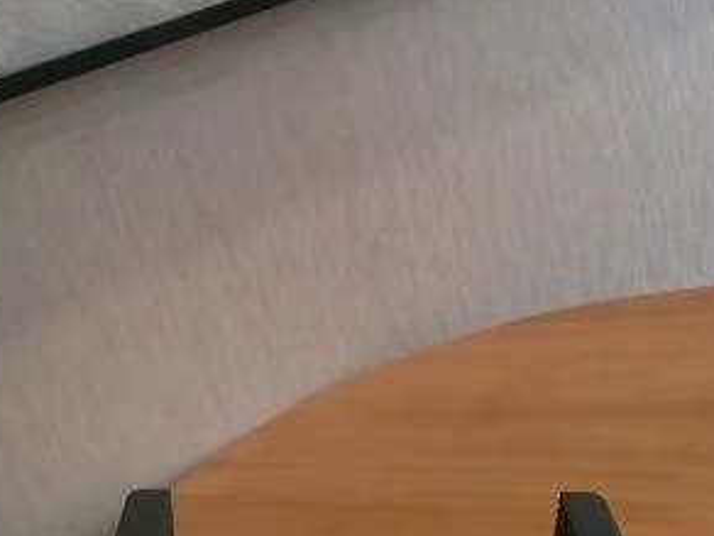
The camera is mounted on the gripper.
**Question:** What is the Euclidean distance between the surface at (45, 160) and the surface at (62, 493), in m? Digits only.
**Answer:** 0.186

**Question:** Estimate depth: the surface at (62, 493). Use m. Digits only.
**Answer:** 0.529

**Question:** Which is nearest the camera out of the surface at (45, 160) and the surface at (233, 277)?
**Answer:** surface at (45, 160)

**Question:** Work out which of the surface at (673, 91) and the surface at (62, 201) is closer to the camera.
**Answer:** surface at (62, 201)

**Question:** Measure the straight-line distance from the surface at (233, 277) to the surface at (172, 67). Use m. Digits only.
**Answer:** 0.129

